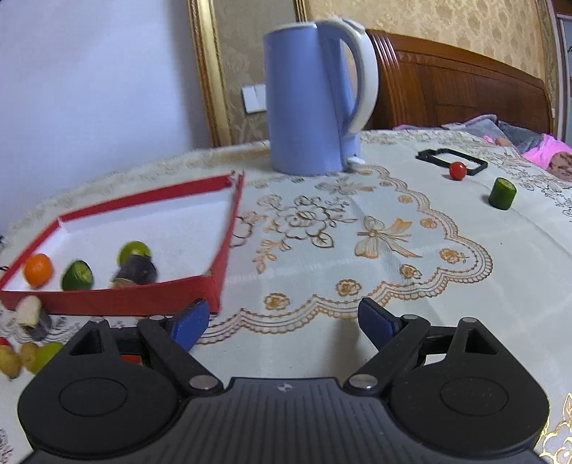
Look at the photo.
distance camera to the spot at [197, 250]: 25.1cm
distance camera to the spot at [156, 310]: 17.7cm
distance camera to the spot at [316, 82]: 32.7cm
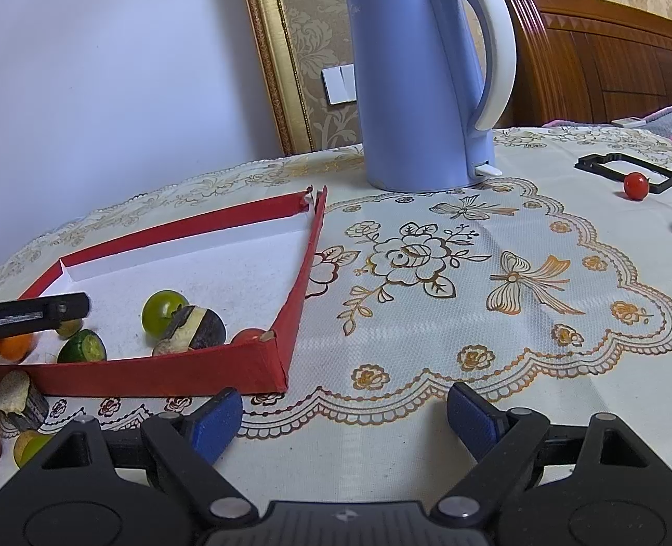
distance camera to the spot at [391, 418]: 15.6cm
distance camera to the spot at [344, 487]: 13.1cm
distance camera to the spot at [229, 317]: 24.7cm
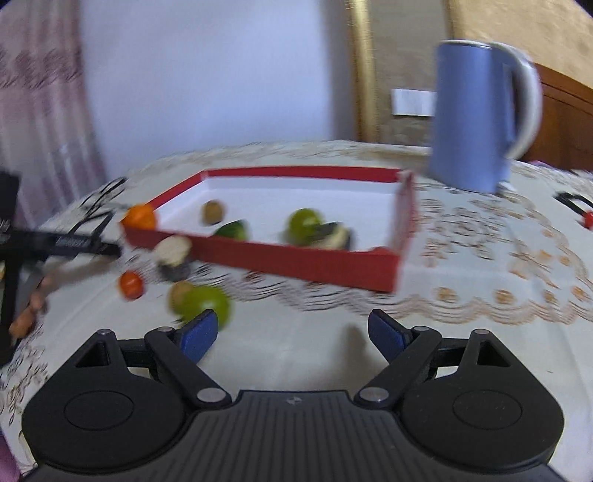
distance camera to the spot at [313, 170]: 36.0cm
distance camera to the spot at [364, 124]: 81.2cm
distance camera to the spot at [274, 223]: 30.4cm
